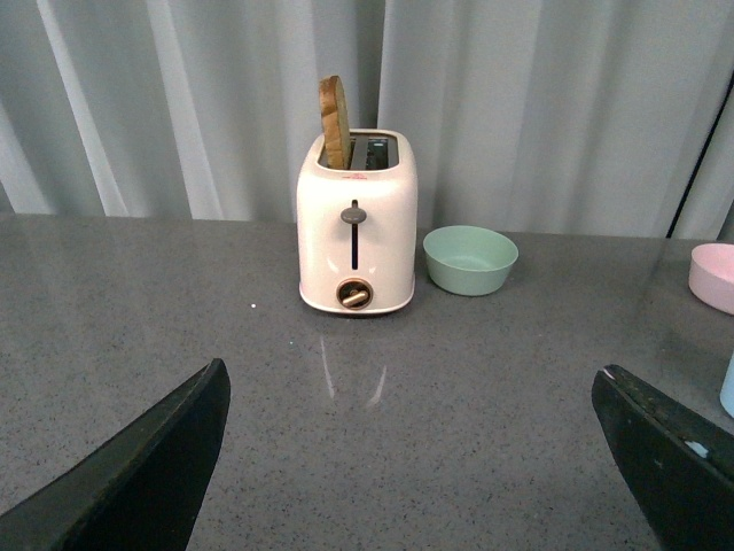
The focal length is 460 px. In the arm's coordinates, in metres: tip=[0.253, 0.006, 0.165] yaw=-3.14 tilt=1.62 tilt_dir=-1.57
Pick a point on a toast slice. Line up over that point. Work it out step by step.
Toast slice: at (334, 122)
Spot straight below the gripper: below the image
Gap right in the image ≈ -0.042 m
Gap up in the image ≈ 0.429 m
Image right, in the arm's axes = (cos(yaw), sin(yaw)) = (cos(-3.14), sin(-3.14)) = (-1.000, -0.002)
Image up, in the arm's axes = (-sin(yaw), cos(yaw)) = (0.002, -1.000)
Move = gap right × image right + gap up × image up = -0.042 × (-1.000, -0.002) + 0.429 × (0.002, -1.000) = (0.043, -0.429) m
Goal = tip + move = (0.253, 0.006) + (0.043, -0.429) = (0.296, -0.423) m
Length of the move = √(0.043² + (-0.429)²) = 0.431 m
Already lined up (within 0.02 m)? 0.431 ≥ 0.02, so no
